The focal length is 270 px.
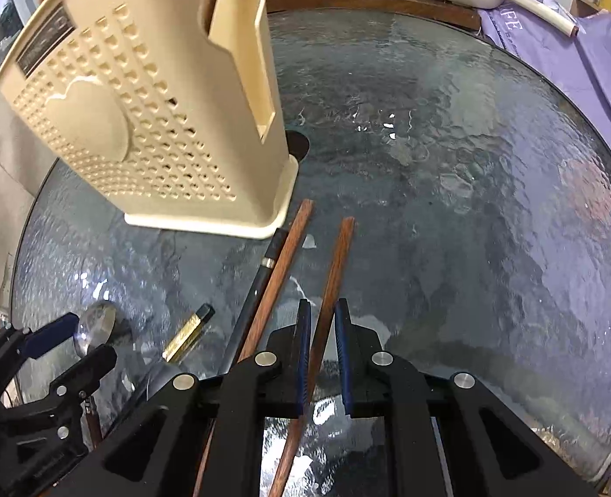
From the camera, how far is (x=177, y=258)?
0.534 feet

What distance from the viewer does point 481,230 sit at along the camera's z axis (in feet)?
0.464

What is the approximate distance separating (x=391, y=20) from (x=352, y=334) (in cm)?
44.6

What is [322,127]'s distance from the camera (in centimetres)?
19.3

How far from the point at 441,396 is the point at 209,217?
0.147 m

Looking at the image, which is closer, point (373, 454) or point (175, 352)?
point (373, 454)

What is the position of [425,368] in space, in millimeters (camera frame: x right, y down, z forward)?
(60, 61, 117)

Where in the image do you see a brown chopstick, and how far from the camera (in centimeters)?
[339, 261], 14.6 centimeters

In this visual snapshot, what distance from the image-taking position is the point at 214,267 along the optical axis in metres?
0.156

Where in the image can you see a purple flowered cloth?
(605, 86)

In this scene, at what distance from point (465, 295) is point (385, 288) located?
4.7cm

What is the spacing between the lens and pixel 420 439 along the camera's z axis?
0.046m

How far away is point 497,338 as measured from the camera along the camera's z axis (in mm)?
115

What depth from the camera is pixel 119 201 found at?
148 millimetres

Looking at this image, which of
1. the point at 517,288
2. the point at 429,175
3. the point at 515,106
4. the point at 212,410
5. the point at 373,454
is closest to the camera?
the point at 212,410

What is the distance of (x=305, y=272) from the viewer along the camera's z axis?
148 mm

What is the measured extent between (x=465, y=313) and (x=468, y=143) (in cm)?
13.2

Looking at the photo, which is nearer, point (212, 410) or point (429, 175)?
point (212, 410)

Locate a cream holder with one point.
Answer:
(146, 130)

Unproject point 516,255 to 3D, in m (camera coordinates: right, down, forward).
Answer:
(0.132, 0.006, 0.131)
